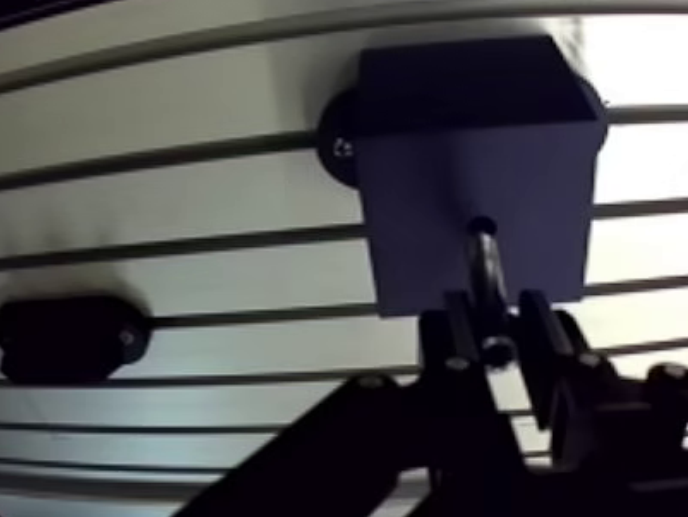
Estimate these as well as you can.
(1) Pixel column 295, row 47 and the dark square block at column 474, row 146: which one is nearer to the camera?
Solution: dark square block at column 474, row 146
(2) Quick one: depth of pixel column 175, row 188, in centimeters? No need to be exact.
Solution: 29
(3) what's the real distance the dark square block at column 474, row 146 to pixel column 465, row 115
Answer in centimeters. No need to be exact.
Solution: 1
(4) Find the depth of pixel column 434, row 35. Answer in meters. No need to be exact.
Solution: 0.24
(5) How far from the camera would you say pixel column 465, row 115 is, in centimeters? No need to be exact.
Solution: 19
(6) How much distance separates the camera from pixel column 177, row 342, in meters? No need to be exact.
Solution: 0.36
